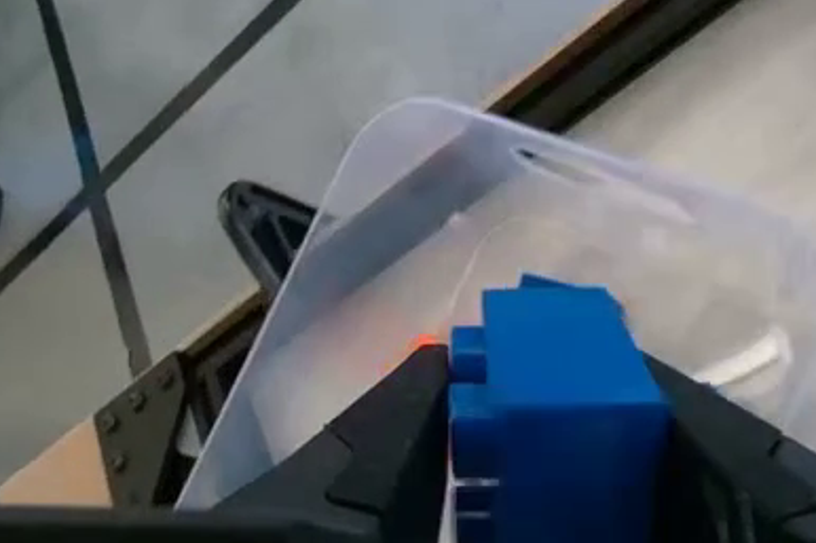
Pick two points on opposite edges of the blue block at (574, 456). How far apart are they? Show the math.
Actual size ≈ 2.5 cm
Edges: (450, 452), (659, 460)
Apparent size = √((659 - 450)² + (460 - 452)²) = 209 px
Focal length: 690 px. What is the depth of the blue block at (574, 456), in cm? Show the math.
Depth = focal length · actual size / apparent size = 690 · 2.5 / 209 = 8.3 cm
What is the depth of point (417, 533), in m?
0.08
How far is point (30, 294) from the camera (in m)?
1.74
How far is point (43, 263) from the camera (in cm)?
174.9
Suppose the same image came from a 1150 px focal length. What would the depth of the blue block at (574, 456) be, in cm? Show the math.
Depth = focal length · actual size / apparent size = 1150 · 2.5 / 209 = 13.8 cm
